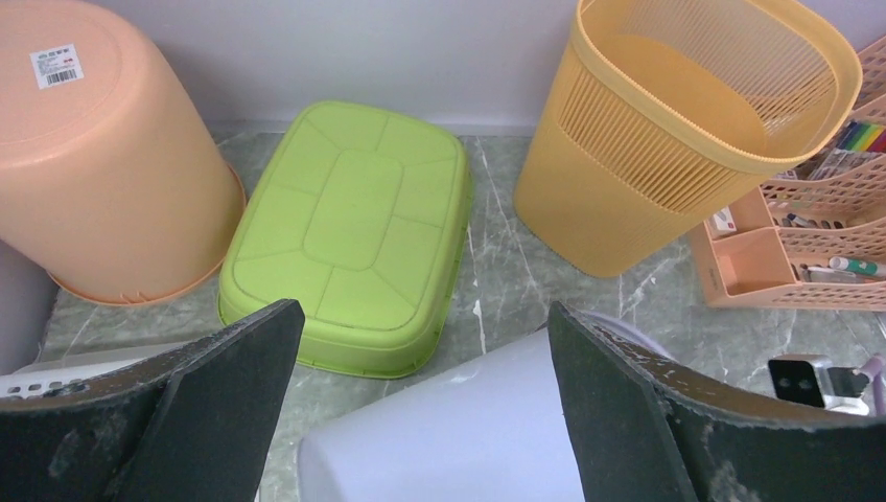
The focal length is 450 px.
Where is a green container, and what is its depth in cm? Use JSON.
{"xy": [349, 243], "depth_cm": 51.8}
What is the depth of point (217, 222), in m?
0.533
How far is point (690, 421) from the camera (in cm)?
6.4
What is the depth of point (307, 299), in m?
0.484
